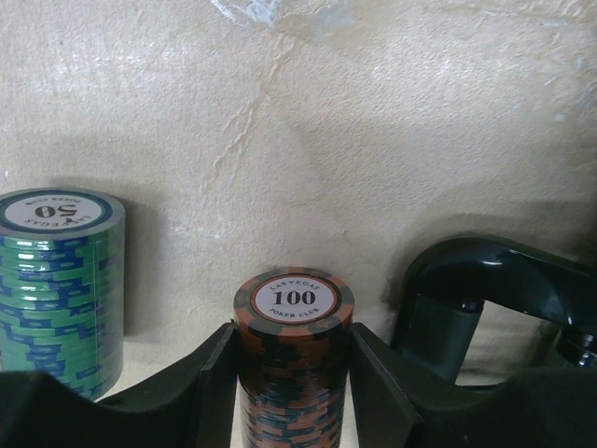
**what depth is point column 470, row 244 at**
12.6 centimeters or so.

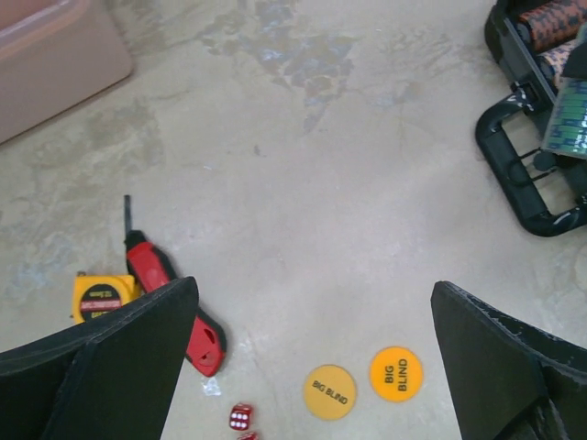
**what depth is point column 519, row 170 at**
35.4 centimeters or so.

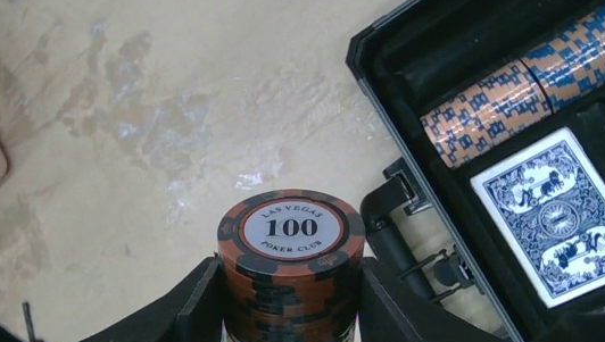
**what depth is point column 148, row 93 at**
43.5 centimeters or so.

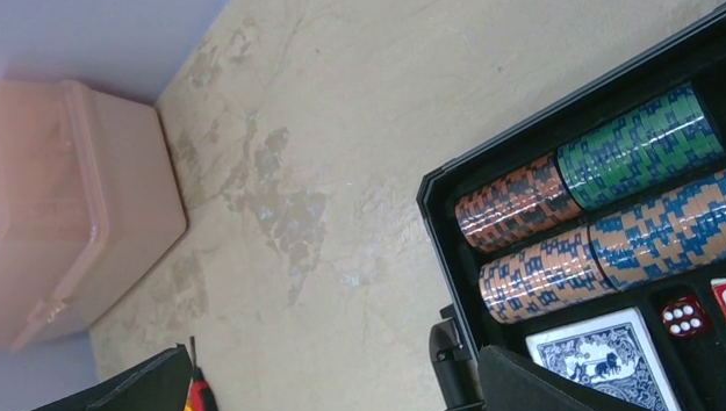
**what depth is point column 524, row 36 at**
33.9 centimeters or so.

